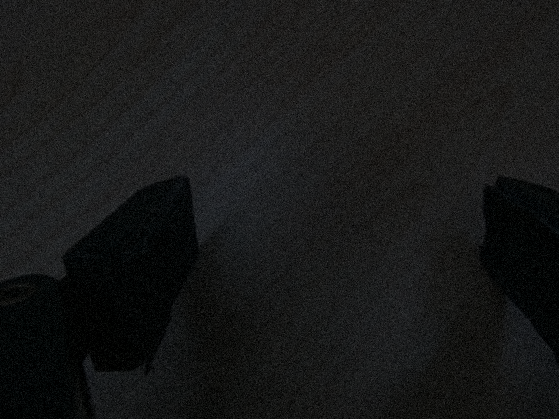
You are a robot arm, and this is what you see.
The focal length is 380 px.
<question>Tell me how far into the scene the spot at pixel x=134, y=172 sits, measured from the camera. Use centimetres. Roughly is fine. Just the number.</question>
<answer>12</answer>
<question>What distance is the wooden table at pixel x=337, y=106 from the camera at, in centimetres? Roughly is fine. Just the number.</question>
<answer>12</answer>
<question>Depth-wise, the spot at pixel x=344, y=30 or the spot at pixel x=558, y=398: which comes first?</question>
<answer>spot at pixel x=558, y=398</answer>
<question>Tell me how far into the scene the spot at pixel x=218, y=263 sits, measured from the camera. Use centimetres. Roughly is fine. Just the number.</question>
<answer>10</answer>
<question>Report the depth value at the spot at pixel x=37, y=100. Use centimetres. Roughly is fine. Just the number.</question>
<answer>13</answer>
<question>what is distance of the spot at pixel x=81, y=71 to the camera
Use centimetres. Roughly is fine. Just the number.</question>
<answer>14</answer>
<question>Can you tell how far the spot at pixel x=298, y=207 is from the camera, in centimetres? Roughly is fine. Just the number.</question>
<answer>11</answer>
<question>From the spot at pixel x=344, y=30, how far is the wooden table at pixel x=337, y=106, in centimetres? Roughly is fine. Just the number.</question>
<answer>3</answer>
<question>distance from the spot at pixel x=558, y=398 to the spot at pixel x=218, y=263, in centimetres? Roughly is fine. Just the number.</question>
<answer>9</answer>
